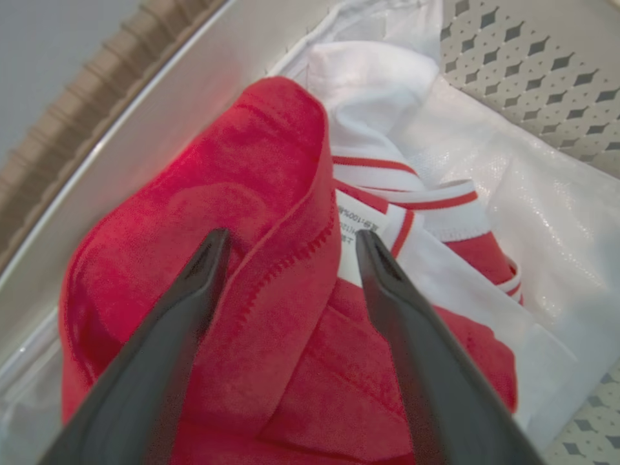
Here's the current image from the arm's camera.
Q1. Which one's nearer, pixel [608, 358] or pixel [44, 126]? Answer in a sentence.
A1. It looks like pixel [44, 126] is nearer.

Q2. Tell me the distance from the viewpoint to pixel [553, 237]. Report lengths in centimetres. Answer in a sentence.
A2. I'd estimate 18.8 cm.

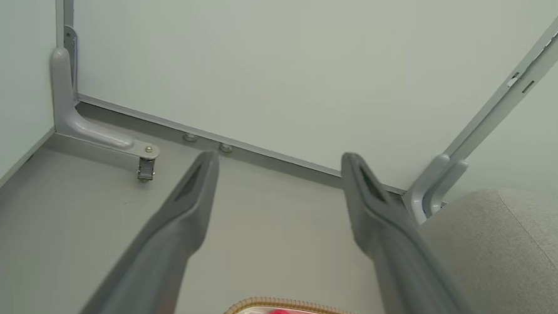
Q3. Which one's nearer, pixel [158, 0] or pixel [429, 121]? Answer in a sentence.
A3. It looks like pixel [158, 0] is nearer.

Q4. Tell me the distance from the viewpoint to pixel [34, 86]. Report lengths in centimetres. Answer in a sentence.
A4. I'd estimate 52.3 cm.

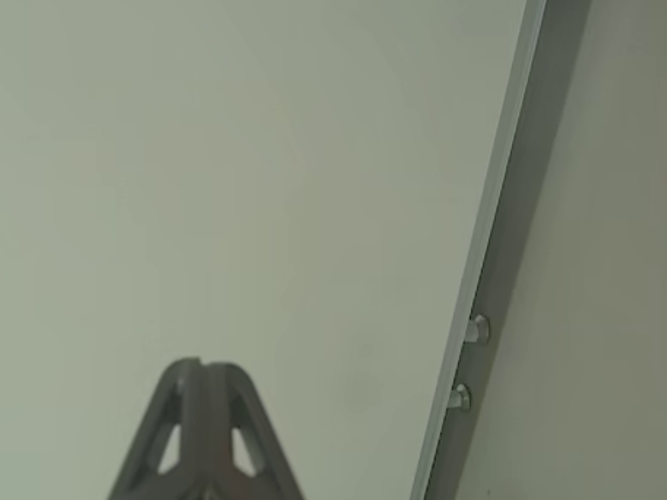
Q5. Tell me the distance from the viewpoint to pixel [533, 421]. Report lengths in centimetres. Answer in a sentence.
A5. I'd estimate 88.3 cm.

